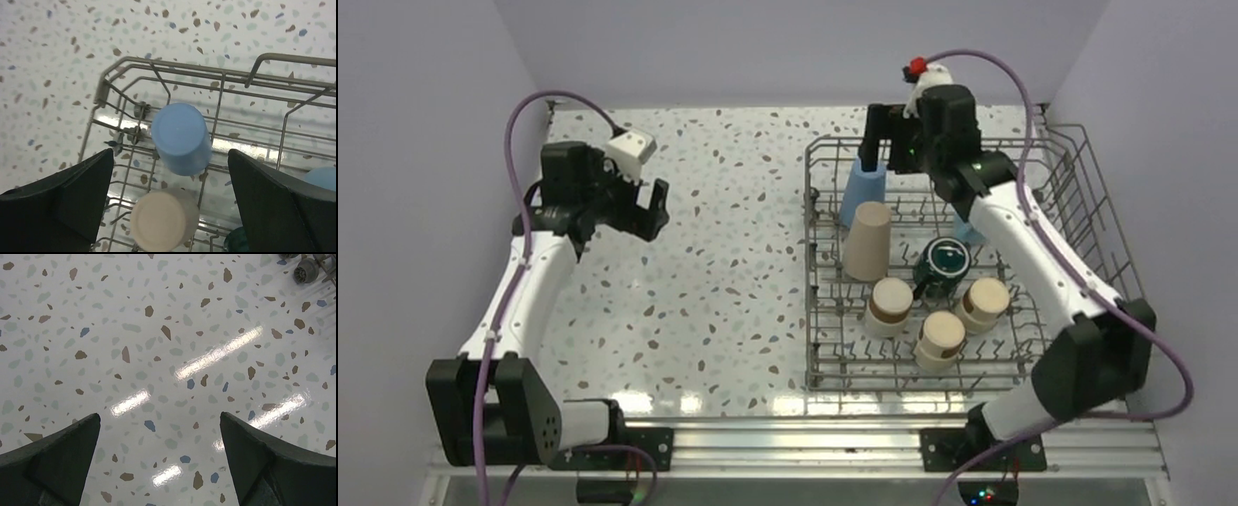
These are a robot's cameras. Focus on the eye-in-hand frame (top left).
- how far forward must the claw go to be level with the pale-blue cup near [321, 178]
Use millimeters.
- about 44 mm
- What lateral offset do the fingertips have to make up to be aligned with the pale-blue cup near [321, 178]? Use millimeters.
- 204 mm right
